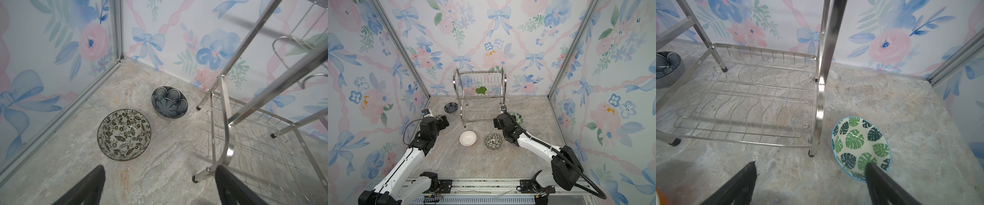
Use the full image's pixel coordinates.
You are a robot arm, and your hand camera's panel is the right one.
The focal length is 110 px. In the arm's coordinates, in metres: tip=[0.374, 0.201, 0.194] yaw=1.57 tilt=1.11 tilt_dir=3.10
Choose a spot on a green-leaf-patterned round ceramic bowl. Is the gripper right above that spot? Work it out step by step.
Green-leaf-patterned round ceramic bowl: at (856, 140)
Where the gripper would land: (802, 183)
Offset right in the picture ~ 0.130 m
Offset up in the picture ~ 0.084 m
Picture right, in the arm's axes = (cos(yaw), sin(yaw)) = (cos(1.57), sin(1.57)) = (0.001, 1.000)
Picture up, in the arm's axes = (-sin(yaw), cos(yaw)) = (-1.000, 0.001)
Move = offset right * picture right + offset up * picture up = 0.130 * (0.001, 1.000) + 0.084 * (-1.000, 0.001) = (-0.084, 0.130) m
Goal = tip + move = (0.374, 0.201) + (-0.084, 0.130) = (0.290, 0.331) m
Length of the move = sqrt((-0.084)**2 + 0.130**2) = 0.155 m
Lined up (within 0.02 m)? 0.155 >= 0.02, so no
